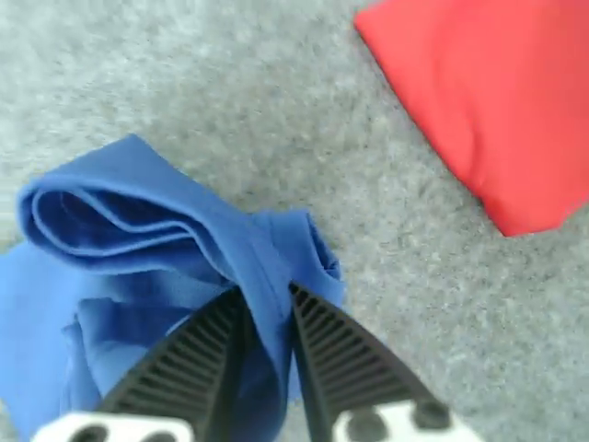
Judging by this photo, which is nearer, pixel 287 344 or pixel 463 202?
pixel 287 344

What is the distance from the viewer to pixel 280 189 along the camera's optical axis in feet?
0.72

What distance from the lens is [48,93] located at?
0.689 ft

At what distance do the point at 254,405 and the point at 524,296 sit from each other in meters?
0.17

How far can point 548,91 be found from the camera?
8.37 inches

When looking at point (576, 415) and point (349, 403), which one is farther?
point (576, 415)

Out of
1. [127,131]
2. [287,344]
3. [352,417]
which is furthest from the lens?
[127,131]

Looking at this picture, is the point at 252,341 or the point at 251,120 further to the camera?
the point at 251,120

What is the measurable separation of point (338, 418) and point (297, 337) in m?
0.03

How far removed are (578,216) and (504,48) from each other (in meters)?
0.11

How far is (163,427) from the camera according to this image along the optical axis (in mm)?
71

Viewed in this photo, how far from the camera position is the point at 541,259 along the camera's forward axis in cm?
23.4

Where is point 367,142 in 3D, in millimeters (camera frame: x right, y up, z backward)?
(41, 44, -228)

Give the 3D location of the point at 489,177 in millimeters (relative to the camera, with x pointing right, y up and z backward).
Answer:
(99, 23, -211)

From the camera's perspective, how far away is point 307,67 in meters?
0.23

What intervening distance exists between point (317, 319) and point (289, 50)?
17.0 cm

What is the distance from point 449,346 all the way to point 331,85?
0.508ft

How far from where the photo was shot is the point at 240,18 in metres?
0.23

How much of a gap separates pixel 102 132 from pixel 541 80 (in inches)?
8.86

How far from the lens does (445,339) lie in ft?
0.73

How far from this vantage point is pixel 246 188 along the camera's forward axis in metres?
0.22

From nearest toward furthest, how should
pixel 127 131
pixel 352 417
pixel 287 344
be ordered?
1. pixel 352 417
2. pixel 287 344
3. pixel 127 131

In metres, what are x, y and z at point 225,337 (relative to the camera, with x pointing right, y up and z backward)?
(-0.016, -0.028, -0.100)
